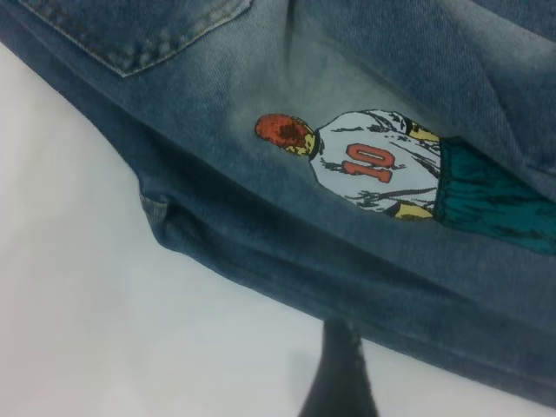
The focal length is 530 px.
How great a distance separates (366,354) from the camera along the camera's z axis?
24.5 cm

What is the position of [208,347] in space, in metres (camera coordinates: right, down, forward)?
(-0.031, 0.063, 0.251)

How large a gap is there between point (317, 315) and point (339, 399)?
0.513 feet

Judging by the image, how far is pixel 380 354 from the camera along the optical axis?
9.63 inches

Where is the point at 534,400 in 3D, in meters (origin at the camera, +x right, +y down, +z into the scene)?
(0.115, 0.083, 0.235)

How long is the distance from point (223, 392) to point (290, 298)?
0.178ft

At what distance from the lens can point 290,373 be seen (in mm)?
246

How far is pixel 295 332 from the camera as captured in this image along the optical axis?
0.809 ft

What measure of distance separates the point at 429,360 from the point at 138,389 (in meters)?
0.136

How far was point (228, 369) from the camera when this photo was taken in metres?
0.249

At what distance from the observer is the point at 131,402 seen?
0.253m

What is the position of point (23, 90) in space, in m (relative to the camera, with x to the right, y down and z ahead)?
(-0.134, -0.066, 0.286)

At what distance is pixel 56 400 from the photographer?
25.9cm

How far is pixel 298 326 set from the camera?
0.247 metres

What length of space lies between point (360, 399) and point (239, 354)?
16.4cm

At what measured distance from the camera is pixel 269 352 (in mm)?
247
